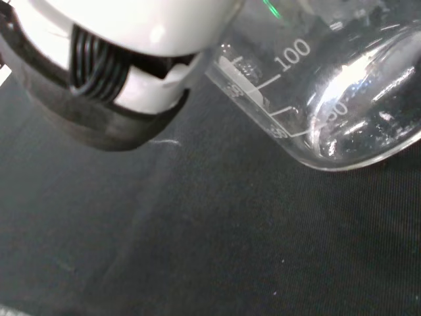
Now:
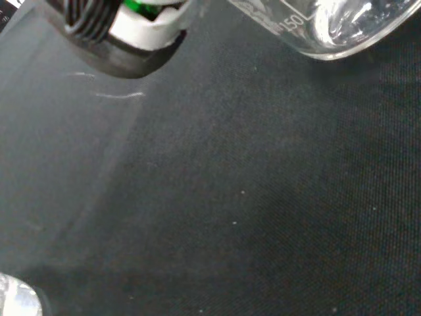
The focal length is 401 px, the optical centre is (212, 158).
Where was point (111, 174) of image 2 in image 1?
[145, 221]
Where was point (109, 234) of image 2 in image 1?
[144, 285]
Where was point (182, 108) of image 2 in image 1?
[218, 163]
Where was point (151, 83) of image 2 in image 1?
[186, 133]
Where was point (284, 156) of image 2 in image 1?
[325, 228]
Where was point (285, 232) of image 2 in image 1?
[327, 308]
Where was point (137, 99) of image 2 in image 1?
[171, 147]
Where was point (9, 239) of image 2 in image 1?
[38, 277]
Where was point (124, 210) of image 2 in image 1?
[159, 262]
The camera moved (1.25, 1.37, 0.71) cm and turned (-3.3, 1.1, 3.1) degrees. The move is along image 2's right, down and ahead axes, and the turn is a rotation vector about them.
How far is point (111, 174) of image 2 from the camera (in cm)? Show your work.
Same point in image 1: (145, 221)
Lens distortion: small
Corrected for the turn = (145, 221) rotated by (3.3, -1.1, -3.1) degrees = (140, 201)
Disparity in x = 140 - 111 = 29 px
Pixels from centre = 140 - 212 = -72 px
Depth = (focal length * move right - pixels from centre * move ahead) / disparity = (401 * 1.25 - (-72) * 0.71) / 29 = (501.25 - (-51.12)) / 29 = 552.37 / 29 = 19.0 cm
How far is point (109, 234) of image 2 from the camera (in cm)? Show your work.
Same point in image 1: (144, 285)
Lens distortion: small
Corrected for the turn = (144, 285) rotated by (3.3, -1.1, -3.1) degrees = (144, 264)
Disparity in x = 144 - 109 = 35 px
Pixels from centre = 144 - 212 = -68 px
Depth = (focal length * move right - pixels from centre * move ahead) / disparity = (401 * 1.25 - (-68) * 0.71) / 35 = (501.25 - (-48.28)) / 35 = 549.53 / 35 = 15.7 cm
